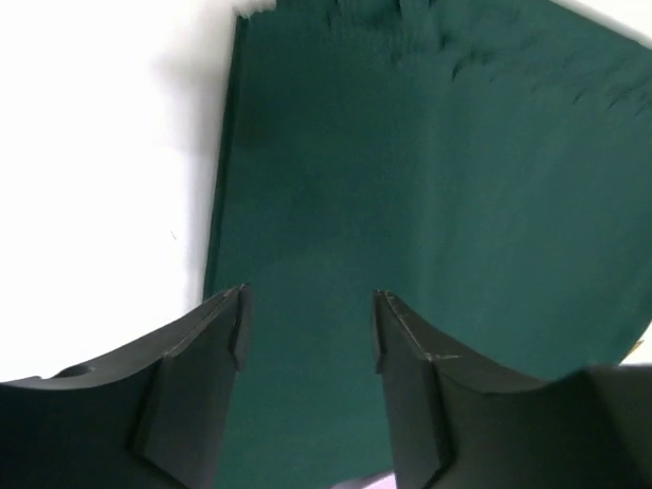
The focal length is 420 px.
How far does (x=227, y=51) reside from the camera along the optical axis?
0.509 feet

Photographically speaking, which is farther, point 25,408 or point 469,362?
point 469,362

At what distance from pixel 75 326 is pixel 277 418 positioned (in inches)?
5.61

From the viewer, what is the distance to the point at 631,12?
0.224 meters

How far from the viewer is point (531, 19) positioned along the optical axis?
0.638ft

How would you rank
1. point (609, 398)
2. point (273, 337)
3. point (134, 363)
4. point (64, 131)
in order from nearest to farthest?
point (609, 398), point (134, 363), point (64, 131), point (273, 337)

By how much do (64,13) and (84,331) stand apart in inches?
5.30

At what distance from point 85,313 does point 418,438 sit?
0.552 feet

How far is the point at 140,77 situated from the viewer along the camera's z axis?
149 mm

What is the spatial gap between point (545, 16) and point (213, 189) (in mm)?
175

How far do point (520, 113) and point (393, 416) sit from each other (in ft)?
0.595

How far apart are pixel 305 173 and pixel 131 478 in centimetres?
14.2

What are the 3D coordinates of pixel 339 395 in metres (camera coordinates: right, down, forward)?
(0.009, 0.106, 0.289)

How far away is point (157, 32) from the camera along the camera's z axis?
0.473 ft

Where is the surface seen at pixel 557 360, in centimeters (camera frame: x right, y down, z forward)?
(22.8, 11.4, 40.5)

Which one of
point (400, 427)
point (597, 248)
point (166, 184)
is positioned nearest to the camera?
point (400, 427)

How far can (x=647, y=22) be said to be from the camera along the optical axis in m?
0.233

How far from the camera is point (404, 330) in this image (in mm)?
103

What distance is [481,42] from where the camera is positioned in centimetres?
19.0

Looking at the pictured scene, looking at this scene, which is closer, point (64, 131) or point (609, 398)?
point (609, 398)

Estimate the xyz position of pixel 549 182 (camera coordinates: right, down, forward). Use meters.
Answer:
(0.142, -0.039, 0.262)

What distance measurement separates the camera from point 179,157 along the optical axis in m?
0.170

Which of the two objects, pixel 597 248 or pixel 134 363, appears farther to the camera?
pixel 597 248
